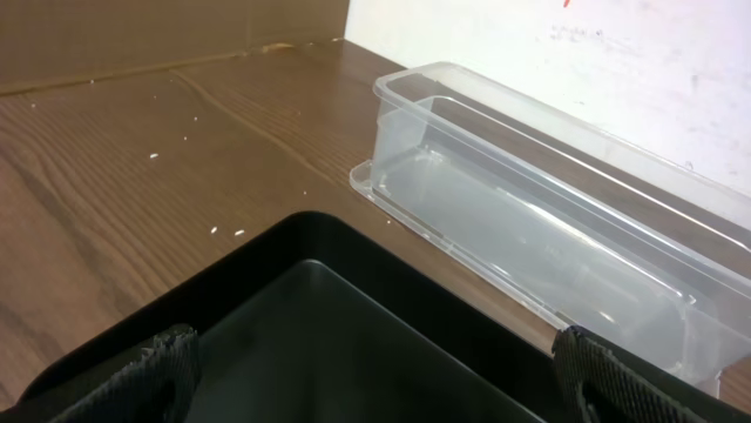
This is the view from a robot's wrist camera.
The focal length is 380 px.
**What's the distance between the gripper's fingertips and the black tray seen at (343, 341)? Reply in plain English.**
About 6.0in.

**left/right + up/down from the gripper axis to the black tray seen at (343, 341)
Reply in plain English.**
You'd move 0.8in left and 4.2in down.

